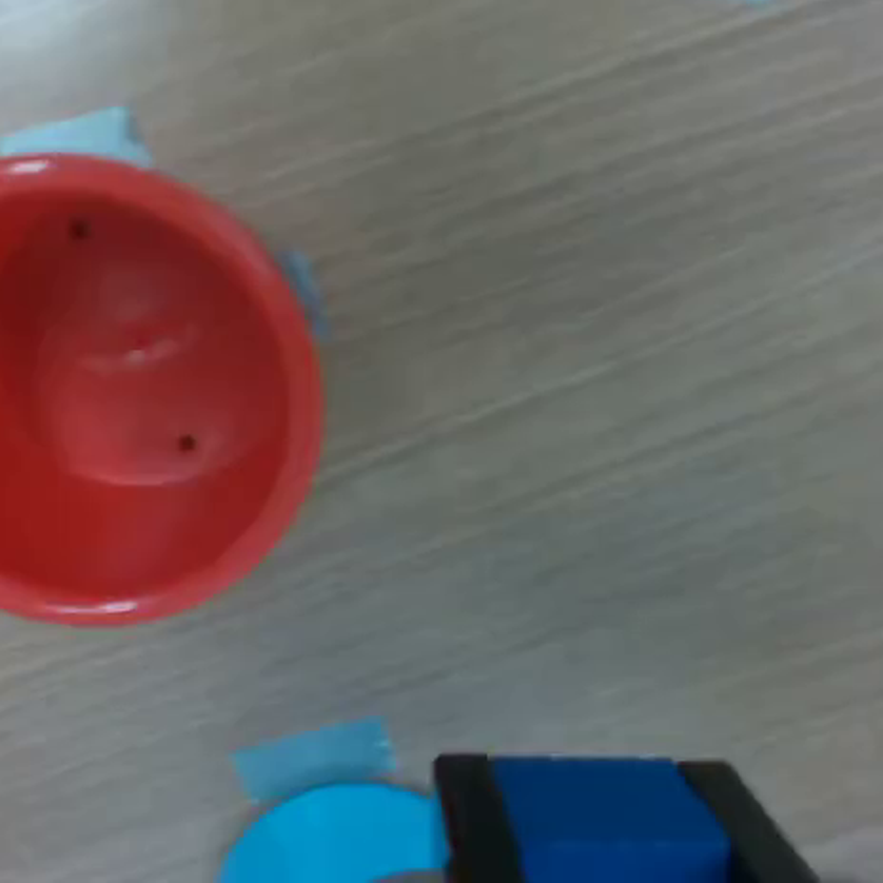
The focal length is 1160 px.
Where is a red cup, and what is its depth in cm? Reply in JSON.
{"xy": [73, 377], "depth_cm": 29.4}
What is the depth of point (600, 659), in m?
0.32
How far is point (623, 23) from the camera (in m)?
0.28
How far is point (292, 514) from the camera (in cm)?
23.2
